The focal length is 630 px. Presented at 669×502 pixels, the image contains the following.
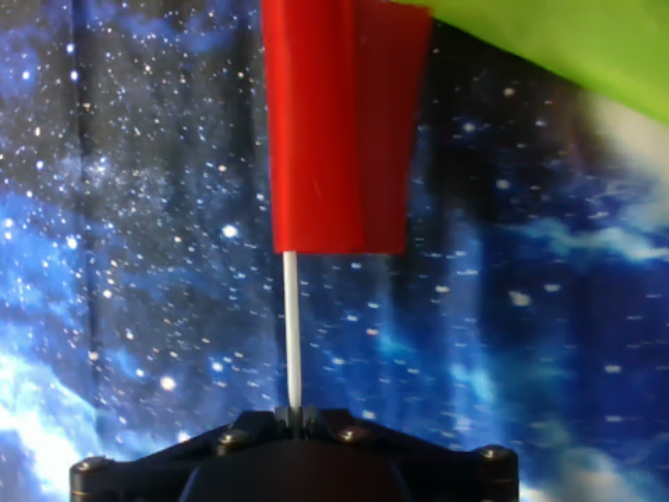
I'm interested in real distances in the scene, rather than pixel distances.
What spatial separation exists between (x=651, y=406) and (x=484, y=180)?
0.159 meters

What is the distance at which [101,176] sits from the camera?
1.396ft

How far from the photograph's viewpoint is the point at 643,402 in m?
0.371

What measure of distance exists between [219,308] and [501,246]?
184 mm

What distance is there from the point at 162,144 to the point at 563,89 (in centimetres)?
25.0

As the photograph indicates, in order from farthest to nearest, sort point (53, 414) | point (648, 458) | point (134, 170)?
1. point (53, 414)
2. point (134, 170)
3. point (648, 458)

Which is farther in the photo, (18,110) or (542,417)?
(18,110)

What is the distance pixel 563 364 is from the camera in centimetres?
37.7

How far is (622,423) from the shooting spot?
37.4cm

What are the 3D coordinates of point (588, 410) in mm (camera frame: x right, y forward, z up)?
(148, 377, -93)

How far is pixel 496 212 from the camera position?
0.376 metres

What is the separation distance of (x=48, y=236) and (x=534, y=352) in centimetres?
33.3

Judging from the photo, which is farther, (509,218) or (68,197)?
(68,197)

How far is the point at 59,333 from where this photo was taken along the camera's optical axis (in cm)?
44.2

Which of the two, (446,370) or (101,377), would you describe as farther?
(101,377)

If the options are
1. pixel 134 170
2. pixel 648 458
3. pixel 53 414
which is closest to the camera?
pixel 648 458

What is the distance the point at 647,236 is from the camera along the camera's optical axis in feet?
1.183

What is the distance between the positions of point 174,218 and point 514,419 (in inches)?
9.82

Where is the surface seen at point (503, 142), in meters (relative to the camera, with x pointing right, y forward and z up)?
(0.098, 0.371, 0.063)

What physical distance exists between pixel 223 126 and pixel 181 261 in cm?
9.4

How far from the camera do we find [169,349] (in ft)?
1.401

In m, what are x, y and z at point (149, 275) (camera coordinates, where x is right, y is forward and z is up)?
(-0.126, 0.425, -0.017)

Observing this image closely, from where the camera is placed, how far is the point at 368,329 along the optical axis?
0.399 meters
